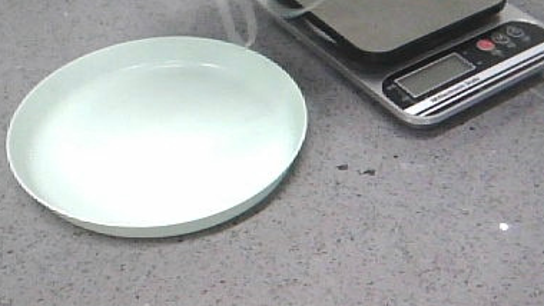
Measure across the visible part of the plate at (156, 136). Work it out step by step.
Actual size: about 18.0 cm
Opposite edges: (7, 137), (304, 137)
Size in pixels = 304 - 7 = 297 px
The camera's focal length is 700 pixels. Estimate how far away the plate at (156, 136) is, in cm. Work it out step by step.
Depth = focal length * actual size / size in pixels = 700 * 18.0 / 297 = 42.4 cm
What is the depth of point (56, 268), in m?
0.389
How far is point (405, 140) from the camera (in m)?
0.456
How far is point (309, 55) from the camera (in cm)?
51.7
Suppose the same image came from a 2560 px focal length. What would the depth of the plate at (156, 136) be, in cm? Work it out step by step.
Depth = focal length * actual size / size in pixels = 2560 * 18.0 / 297 = 155.2 cm
